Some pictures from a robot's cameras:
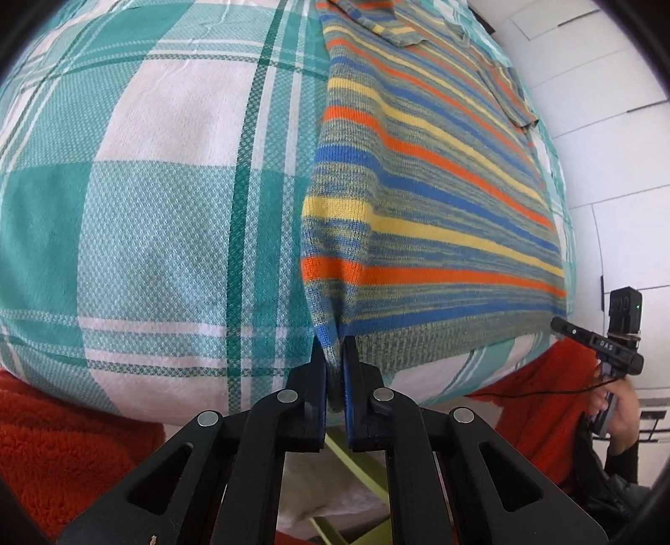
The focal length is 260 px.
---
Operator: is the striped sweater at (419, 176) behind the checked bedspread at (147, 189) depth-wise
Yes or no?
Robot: yes
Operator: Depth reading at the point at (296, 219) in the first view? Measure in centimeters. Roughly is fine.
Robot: 12 cm
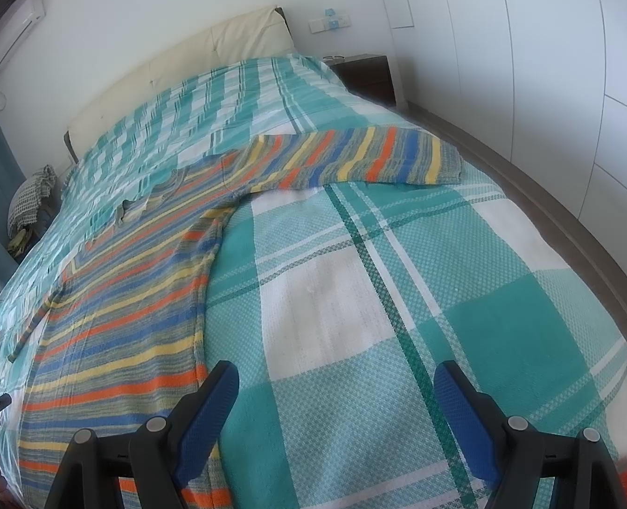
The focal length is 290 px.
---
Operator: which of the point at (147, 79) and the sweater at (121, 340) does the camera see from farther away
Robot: the point at (147, 79)
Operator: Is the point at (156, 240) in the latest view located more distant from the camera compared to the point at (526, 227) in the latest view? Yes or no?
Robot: yes
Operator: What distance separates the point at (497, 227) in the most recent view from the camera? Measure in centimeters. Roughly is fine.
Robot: 18 cm
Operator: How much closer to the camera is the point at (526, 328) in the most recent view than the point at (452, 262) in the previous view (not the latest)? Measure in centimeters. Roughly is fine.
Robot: 4 cm
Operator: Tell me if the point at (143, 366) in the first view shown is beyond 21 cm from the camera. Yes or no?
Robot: no
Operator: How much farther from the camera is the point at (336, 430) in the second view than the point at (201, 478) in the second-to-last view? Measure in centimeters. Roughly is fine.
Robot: 8 cm
